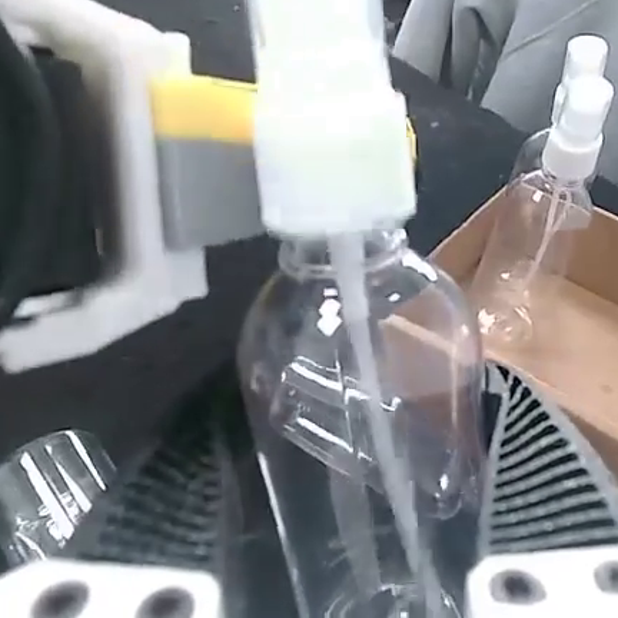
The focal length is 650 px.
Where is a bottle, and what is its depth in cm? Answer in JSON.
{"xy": [545, 203], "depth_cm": 30.7}
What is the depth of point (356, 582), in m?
0.112
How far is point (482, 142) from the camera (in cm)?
47.0
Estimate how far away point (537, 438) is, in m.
0.099
